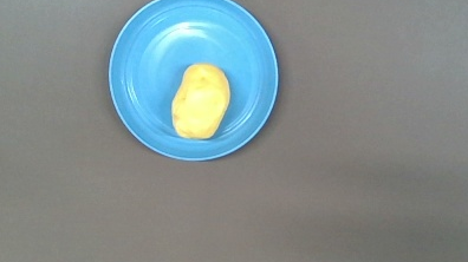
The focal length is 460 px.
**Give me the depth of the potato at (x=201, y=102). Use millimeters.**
512 mm

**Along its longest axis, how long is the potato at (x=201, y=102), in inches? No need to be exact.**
4 in

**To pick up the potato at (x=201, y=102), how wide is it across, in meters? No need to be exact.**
0.06 m

